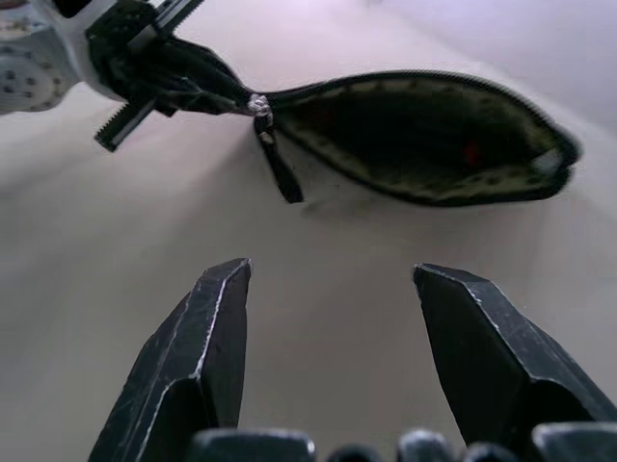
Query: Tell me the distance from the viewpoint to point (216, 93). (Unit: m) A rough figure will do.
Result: 0.22 meters from the camera.
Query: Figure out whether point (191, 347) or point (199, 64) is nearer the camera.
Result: The closer one is point (191, 347).
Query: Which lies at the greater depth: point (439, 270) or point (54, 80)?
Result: That would be point (54, 80).
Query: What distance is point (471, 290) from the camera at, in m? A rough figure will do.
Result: I'd estimate 0.07 meters.
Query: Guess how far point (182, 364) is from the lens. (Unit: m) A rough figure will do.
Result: I'd estimate 0.06 meters.
